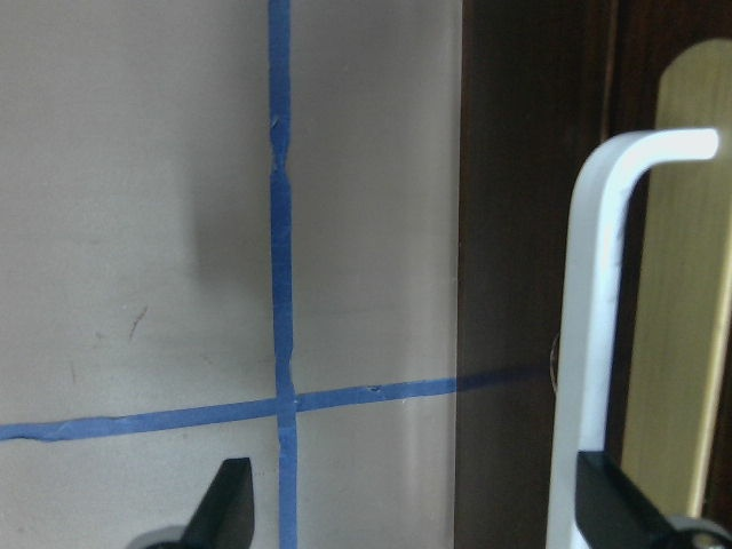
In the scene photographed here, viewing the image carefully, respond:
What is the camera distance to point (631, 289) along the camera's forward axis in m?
0.156

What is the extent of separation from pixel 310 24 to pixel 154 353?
0.178 m

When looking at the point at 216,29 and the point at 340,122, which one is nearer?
the point at 216,29

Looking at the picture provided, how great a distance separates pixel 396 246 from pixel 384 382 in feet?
0.258

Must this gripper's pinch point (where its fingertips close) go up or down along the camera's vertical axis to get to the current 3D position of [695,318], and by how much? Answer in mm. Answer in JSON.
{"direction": "up", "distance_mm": 47}

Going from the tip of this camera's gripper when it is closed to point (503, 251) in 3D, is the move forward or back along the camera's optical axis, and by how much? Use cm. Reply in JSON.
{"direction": "forward", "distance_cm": 8.1}

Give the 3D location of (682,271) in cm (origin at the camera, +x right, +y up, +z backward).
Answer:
(8.3, 0.1, -14.0)

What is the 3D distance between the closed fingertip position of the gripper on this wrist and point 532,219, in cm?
11.2

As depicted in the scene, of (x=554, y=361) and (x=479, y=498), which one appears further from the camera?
(x=479, y=498)

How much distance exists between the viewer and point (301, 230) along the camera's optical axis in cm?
27.2

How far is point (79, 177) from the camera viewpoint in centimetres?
24.0

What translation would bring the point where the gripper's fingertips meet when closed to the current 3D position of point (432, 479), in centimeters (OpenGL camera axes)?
(2.7, -6.7, -16.6)

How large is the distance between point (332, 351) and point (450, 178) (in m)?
0.114

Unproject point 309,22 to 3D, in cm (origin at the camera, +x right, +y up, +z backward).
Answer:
(-2.8, 12.1, -25.2)

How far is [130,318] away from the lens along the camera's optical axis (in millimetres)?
259

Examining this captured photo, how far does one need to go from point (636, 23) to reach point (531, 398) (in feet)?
0.485

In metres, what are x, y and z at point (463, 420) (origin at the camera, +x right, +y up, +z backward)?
(0.055, -0.084, -0.308)

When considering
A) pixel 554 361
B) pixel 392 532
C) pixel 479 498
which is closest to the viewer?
pixel 554 361

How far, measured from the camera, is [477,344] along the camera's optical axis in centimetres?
27.9

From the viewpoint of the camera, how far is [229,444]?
0.938 ft

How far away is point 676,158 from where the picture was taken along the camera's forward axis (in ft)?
0.438

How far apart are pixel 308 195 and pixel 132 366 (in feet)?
0.402

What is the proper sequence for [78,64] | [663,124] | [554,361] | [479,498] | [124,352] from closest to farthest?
[663,124] < [554,361] < [78,64] < [124,352] < [479,498]

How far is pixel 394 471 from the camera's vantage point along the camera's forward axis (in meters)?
0.317

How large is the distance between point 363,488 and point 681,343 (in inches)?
8.69

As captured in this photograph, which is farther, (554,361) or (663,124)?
(554,361)

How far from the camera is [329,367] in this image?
0.292 meters
